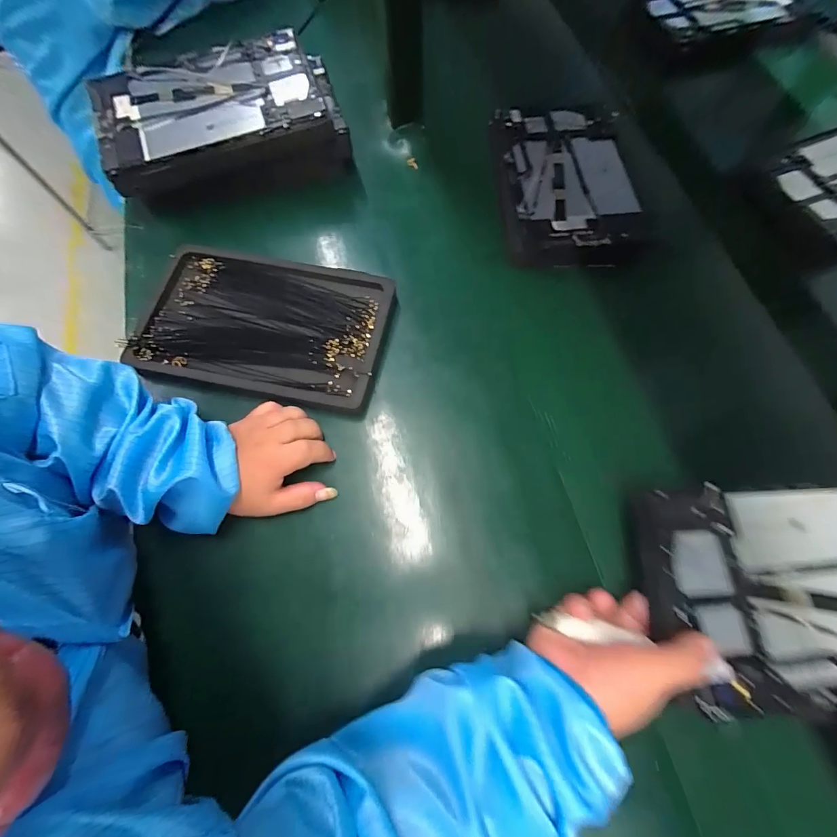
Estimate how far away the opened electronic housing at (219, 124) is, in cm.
47.3
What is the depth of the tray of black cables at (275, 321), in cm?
42.3
